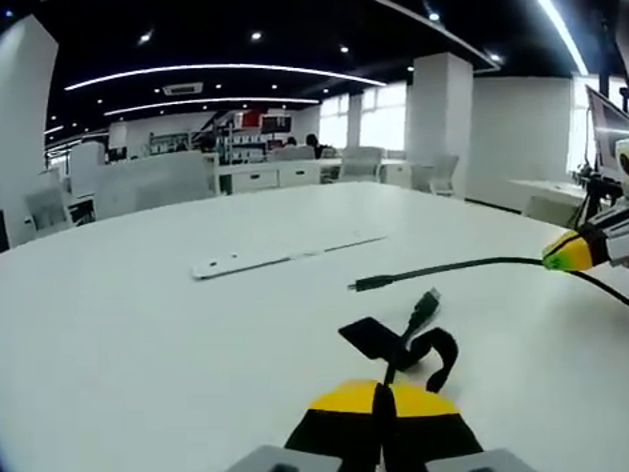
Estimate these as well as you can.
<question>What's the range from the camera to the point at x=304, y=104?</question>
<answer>650.7cm</answer>
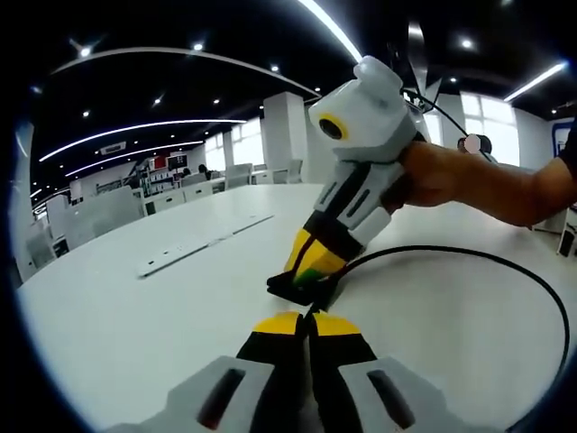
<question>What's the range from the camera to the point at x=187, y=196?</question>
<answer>197.6cm</answer>
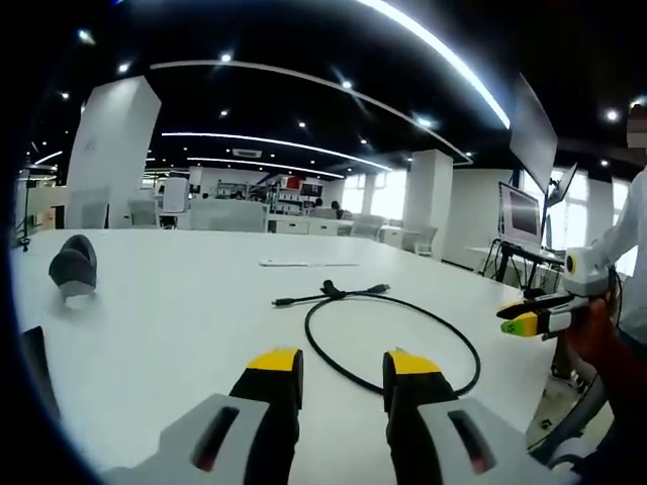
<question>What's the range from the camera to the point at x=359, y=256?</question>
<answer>79.7cm</answer>
